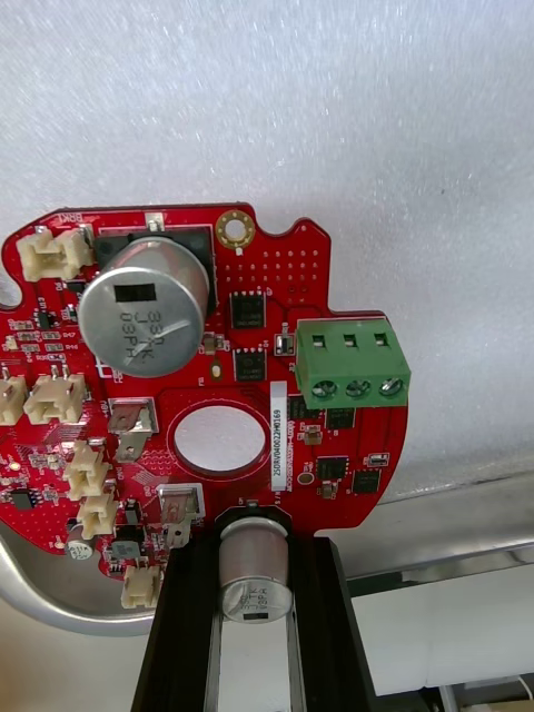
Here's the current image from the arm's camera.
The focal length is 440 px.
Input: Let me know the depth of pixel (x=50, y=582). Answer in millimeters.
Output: About 134 mm
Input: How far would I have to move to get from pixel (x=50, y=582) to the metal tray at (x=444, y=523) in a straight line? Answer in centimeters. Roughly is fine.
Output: About 13 cm
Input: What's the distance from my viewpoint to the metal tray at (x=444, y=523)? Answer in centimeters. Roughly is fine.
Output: About 15 cm
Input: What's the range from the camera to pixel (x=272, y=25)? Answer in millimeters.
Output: About 96 mm
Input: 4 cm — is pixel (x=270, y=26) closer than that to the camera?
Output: No
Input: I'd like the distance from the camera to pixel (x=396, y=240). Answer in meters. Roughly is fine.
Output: About 0.12 m
